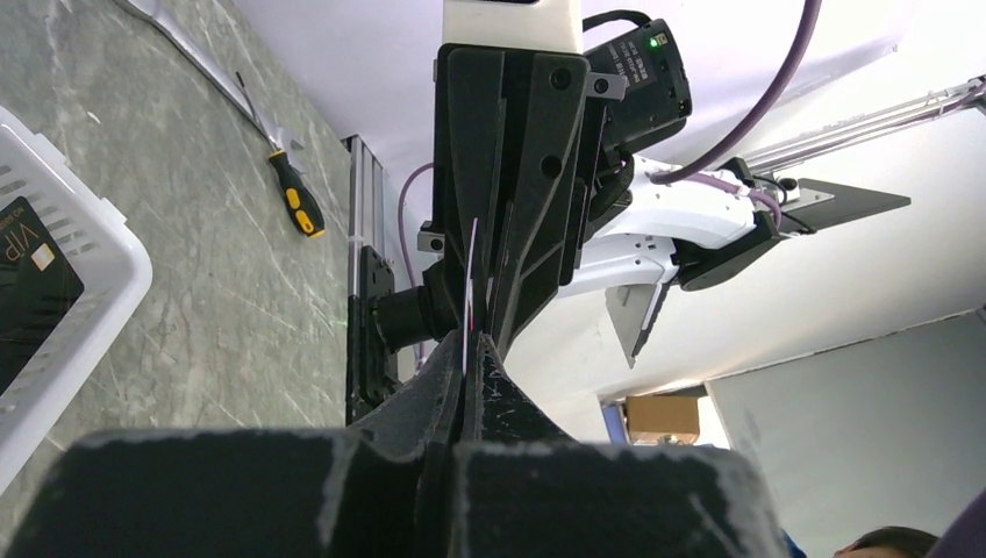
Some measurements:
<question>Someone who gets it wrong says the black card near column 42, row 287 is on which side of the gripper in the camera view, right or left?</question>
<answer>Right</answer>
<question>Does the black card near column 42, row 287 fall inside the left half of the frame?</question>
<answer>Yes</answer>
<question>To move the white basket near column 104, row 250 farther from the middle of the picture, which way would it have to go, right or left?</question>
<answer>Left</answer>
